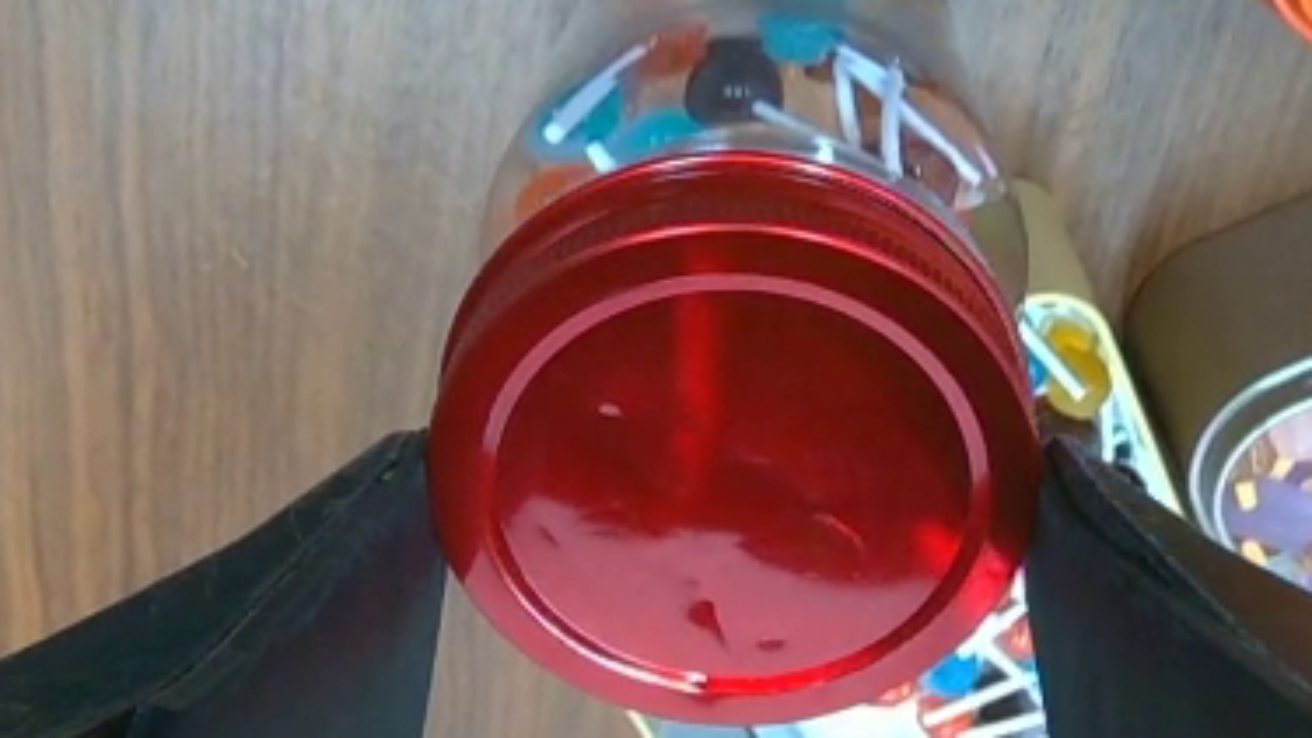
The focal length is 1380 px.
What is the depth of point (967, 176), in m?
0.19
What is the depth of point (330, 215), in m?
0.28
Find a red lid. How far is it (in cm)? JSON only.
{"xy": [739, 442], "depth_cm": 13.6}
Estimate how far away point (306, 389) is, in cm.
30.4
